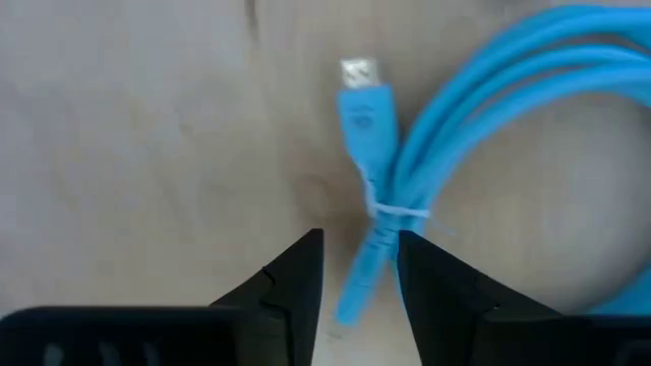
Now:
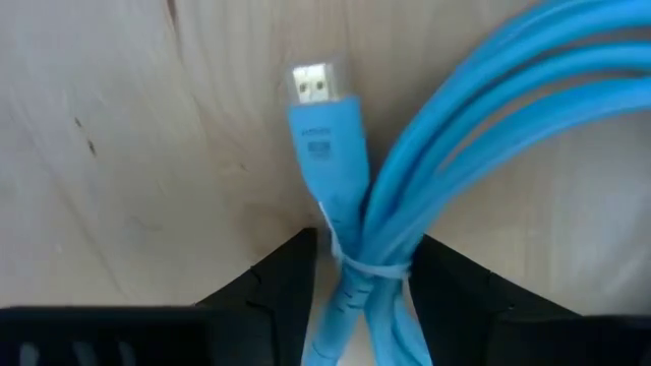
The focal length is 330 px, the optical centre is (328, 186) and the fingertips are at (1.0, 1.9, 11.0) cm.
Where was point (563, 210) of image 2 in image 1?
[548, 185]
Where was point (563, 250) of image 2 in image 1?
[549, 220]
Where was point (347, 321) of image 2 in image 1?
[379, 256]
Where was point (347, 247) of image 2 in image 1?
[380, 200]
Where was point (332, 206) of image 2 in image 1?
[368, 168]
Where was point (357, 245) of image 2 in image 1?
[387, 199]
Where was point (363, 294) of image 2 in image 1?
[392, 233]
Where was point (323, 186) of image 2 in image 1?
[363, 151]
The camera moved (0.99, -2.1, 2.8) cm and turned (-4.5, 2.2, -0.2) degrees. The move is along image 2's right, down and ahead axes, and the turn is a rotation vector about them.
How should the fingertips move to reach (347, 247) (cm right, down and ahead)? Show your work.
Same point in image 1: (380, 200)
Lens distortion: small
Corrected for the turn = (380, 200) rotated by (4.5, -2.2, 0.2) degrees = (367, 174)
Disparity in y = 174 - 247 = -73 px
Pixels from centre = 174 - 186 = -12 px
Depth = (focal length * move down - pixels from centre * move ahead) / disparity = (330 * (-2.1) - (-12) * 2.8) / (-73) = (-693 - (-33.6)) / (-73) = -659.4 / (-73) = 9.0 cm
Right of the camera = (x - centre x) * depth / focal length = (347 - 328) * 9.0 / 330 = 0.5 cm
Down from the camera = (y - centre y) * depth / focal length = (247 - 186) * 9.0 / 330 = 1.7 cm
From the fingertips = (right, down, depth) - fingertips = (0.5, 1.7, 9.0) - (1.0, 1.9, 11.0) = (-0.5, -0.2, -2.0) cm
If I closed now, would that point be between the fingertips? yes
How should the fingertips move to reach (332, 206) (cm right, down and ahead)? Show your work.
Same point in image 1: (368, 168)
Lens distortion: small
Corrected for the turn = (368, 168) rotated by (4.5, -2.2, 0.2) degrees = (356, 142)
Disparity in y = 142 - 206 = -64 px
Pixels from centre = 142 - 186 = -44 px
Depth = (focal length * move down - pixels from centre * move ahead) / disparity = (330 * (-2.1) - (-44) * 2.8) / (-64) = (-693 - (-123.2)) / (-64) = -569.8 / (-64) = 8.9 cm
Right of the camera = (x - centre x) * depth / focal length = (332 - 328) * 8.9 / 330 = 0.1 cm
Down from the camera = (y - centre y) * depth / focal length = (206 - 186) * 8.9 / 330 = 0.5 cm
From the fingertips = (right, down, depth) - fingertips = (0.1, 0.5, 8.9) - (1.0, 1.9, 11.0) = (-0.9, -1.4, -2.1) cm
If I closed now, would that point be between the fingertips? no
